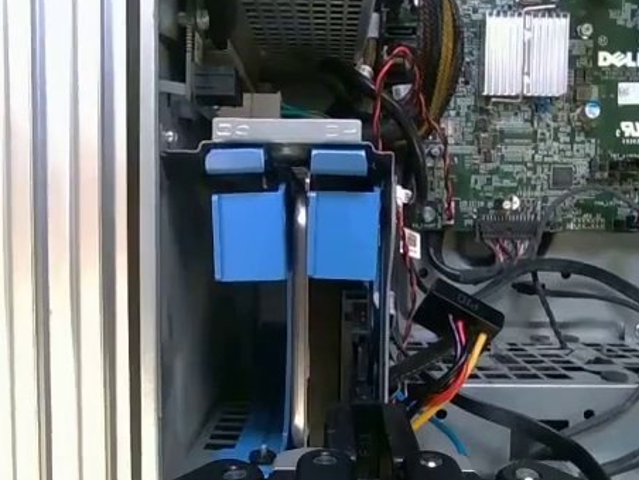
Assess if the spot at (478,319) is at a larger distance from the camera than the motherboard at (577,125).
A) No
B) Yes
A
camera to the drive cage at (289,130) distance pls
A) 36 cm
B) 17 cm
B
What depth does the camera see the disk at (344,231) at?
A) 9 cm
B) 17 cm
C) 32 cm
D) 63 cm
B
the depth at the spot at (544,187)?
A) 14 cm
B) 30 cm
B
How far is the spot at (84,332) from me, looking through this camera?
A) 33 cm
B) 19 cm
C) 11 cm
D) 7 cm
A
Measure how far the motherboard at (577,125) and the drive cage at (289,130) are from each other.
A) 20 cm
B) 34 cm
A
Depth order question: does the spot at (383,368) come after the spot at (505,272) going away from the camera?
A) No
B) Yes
A
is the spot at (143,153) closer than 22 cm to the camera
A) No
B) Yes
B
